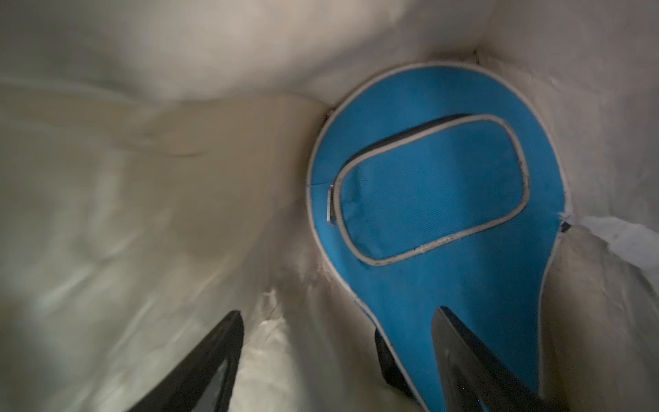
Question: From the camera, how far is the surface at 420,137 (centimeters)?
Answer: 20.1 centimeters.

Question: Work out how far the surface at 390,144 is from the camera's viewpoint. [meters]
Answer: 0.202 meters.

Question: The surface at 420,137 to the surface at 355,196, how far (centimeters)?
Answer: 7.4 centimeters.

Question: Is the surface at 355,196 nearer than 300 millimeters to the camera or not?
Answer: Yes.

